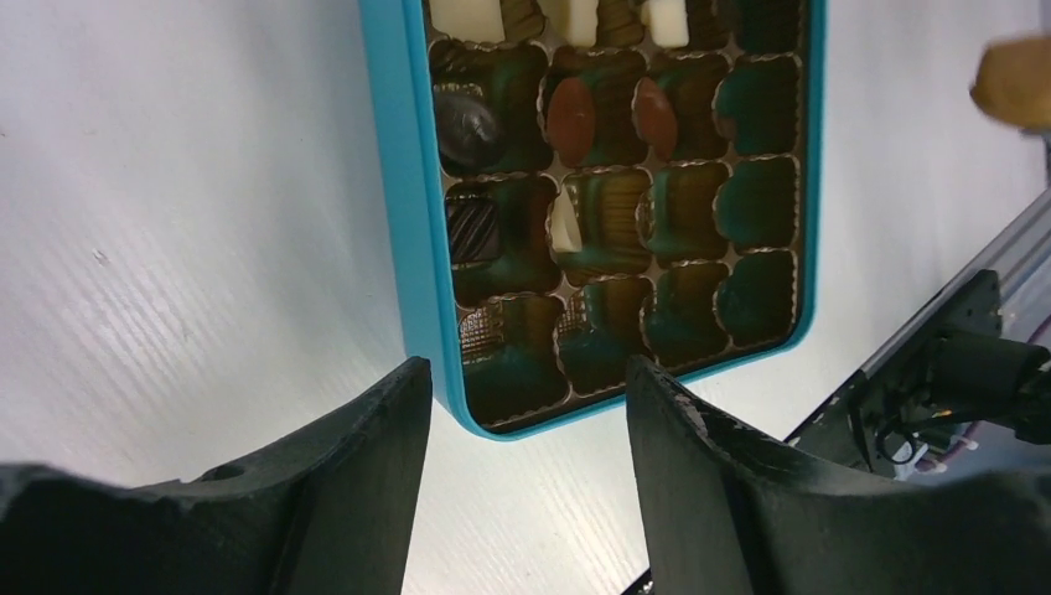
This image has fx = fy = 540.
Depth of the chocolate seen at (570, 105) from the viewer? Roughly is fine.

20 centimeters

